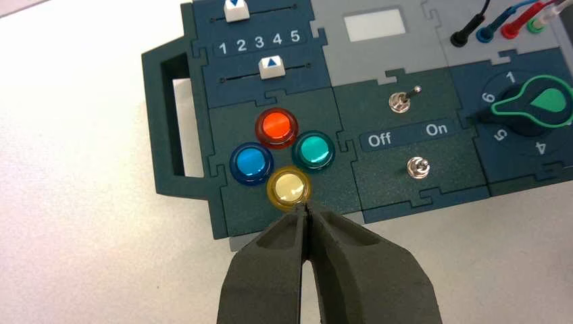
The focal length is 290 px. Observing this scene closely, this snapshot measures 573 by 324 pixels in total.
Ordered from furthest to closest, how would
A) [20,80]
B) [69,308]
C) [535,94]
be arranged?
1. [20,80]
2. [69,308]
3. [535,94]

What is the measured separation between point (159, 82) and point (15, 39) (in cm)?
23.8

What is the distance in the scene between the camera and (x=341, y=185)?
21.8cm

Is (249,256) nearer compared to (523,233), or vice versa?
(249,256)

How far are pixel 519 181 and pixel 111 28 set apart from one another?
42.9 centimetres

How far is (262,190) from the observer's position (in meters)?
0.215

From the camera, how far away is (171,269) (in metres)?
0.285

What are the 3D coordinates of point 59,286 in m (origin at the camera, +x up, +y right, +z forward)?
(-0.118, -0.219, 0.280)

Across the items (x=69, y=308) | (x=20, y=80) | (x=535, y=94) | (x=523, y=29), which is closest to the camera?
(x=535, y=94)

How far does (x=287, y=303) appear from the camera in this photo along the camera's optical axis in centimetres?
6.8

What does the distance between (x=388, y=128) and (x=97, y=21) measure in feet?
1.127

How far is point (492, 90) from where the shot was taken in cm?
23.5

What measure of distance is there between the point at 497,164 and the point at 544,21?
134 millimetres

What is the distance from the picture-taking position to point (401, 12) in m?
0.248

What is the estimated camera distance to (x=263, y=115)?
0.725 ft

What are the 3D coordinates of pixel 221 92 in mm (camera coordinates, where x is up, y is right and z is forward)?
(57, -51, 230)

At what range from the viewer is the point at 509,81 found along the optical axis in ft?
0.779

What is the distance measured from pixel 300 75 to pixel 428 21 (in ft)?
0.397

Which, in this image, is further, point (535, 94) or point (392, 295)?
point (535, 94)

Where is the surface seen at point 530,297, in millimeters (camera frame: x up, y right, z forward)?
(-132, 241, 286)

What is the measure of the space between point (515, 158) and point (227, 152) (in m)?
0.222

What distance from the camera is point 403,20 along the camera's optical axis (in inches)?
9.71
